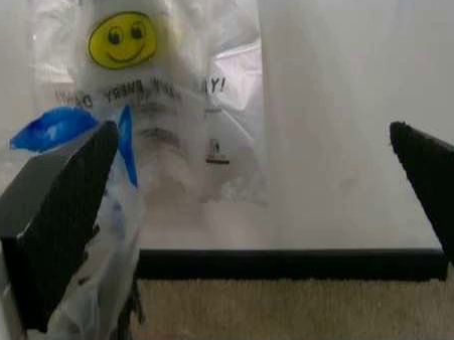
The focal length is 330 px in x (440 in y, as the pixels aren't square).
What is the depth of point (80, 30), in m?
0.456
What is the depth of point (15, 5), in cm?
52.1
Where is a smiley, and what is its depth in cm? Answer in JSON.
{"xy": [122, 42], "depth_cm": 46.7}
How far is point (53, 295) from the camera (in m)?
0.079
